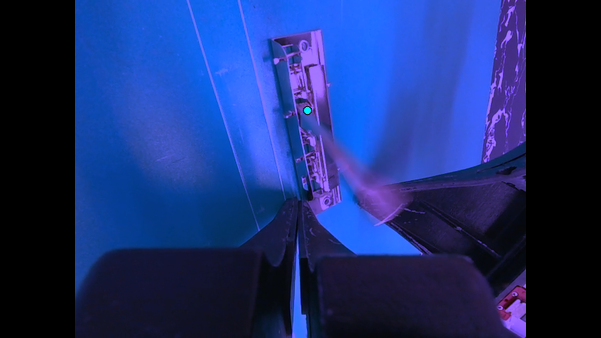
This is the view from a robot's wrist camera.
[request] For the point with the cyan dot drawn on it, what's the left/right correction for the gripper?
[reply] 0.2in right
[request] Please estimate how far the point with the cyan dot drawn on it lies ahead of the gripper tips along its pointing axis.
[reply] about 1.1in
